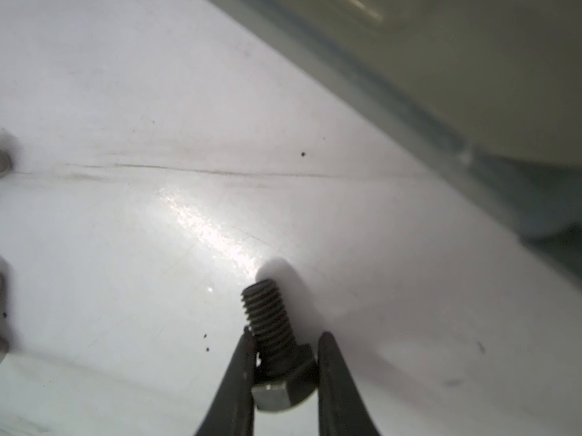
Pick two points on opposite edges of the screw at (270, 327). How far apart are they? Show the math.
Physical size: about 1.2 cm
Endpoints: (252, 332), (289, 324)
Apparent size = sqrt((289 - 252)^2 + (332 - 324)^2) = 38 px
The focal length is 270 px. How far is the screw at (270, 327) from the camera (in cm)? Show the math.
Depth = focal length * physical size / apparent size = 270 * 1.2 / 38 = 8.5 cm
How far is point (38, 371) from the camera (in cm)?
14.7
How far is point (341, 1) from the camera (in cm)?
7.5
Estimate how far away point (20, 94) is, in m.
0.115
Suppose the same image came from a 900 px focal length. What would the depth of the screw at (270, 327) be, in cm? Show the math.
Depth = focal length * physical size / apparent size = 900 * 1.2 / 38 = 28.4 cm
